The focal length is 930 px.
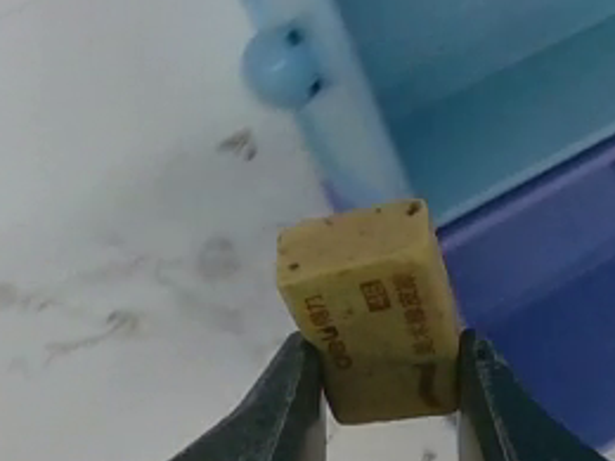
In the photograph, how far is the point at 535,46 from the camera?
0.262 meters

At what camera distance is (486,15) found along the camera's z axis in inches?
10.08

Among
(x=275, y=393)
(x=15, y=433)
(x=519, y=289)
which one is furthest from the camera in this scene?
(x=519, y=289)

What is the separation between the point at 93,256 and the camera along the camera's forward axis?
0.250m

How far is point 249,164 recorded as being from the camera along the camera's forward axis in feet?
0.834

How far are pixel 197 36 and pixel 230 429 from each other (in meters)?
0.155

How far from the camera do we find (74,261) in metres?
0.249

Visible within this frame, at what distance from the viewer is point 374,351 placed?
0.136m

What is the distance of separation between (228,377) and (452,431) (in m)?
0.077

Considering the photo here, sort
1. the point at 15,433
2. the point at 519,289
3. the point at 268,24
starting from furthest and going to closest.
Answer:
1. the point at 519,289
2. the point at 15,433
3. the point at 268,24

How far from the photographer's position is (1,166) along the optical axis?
23.9cm

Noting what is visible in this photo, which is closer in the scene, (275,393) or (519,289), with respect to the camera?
(275,393)

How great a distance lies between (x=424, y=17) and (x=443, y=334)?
0.139 m

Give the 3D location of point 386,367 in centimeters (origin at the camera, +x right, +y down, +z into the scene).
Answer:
(1.2, 2.0, 13.7)

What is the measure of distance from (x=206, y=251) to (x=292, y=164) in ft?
0.110

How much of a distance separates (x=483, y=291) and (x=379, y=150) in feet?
0.365

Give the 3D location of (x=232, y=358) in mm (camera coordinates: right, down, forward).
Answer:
(-21, 36, 268)

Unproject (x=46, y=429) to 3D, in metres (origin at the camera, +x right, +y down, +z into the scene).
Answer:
(-0.070, 0.054, 0.259)

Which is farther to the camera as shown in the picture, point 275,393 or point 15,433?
point 15,433

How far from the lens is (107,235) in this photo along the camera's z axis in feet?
0.819

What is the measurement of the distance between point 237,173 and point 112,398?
0.071 metres

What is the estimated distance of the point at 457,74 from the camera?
0.259 metres
